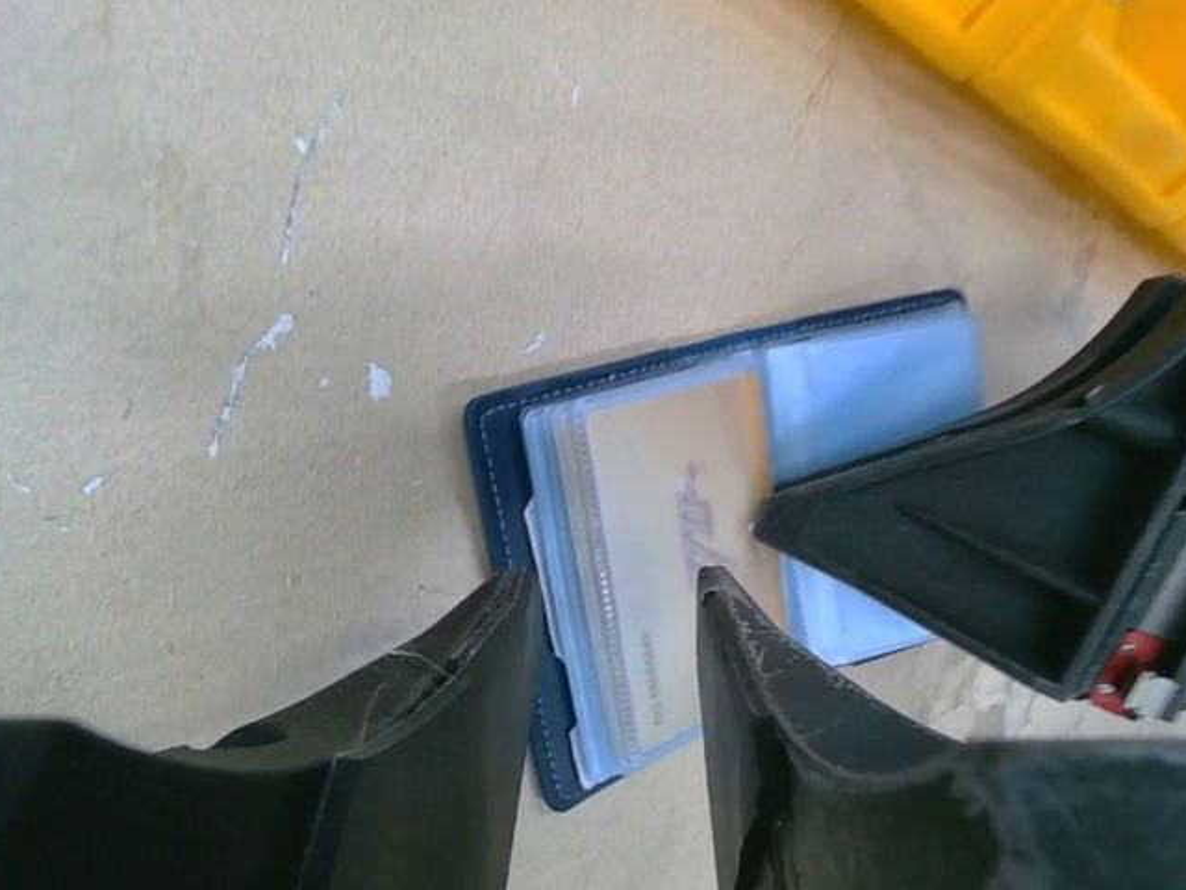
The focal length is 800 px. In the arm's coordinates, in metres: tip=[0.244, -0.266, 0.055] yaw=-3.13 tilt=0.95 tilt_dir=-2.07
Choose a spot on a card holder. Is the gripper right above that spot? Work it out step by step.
Card holder: at (504, 464)
Where the gripper would land: (519, 555)
Error right in the picture ≈ -0.003 m
Error up in the picture ≈ 0.021 m
Picture right, in the arm's axes = (cos(yaw), sin(yaw)) = (cos(-3.13), sin(-3.13)) = (-1.000, -0.012)
Picture up, in the arm's axes = (-sin(yaw), cos(yaw)) = (0.012, -1.000)
Move = error right × picture right + error up × picture up = -0.003 × (-1.000, -0.012) + 0.021 × (0.012, -1.000) = (0.003, -0.021) m
Target = tip + move = (0.244, -0.266) + (0.003, -0.021) = (0.247, -0.287) m
Distance to move = √(0.003² + (-0.021)²) = 0.021 m
Lined up (within 0.02 m)? 0.021 ≥ 0.02, so no
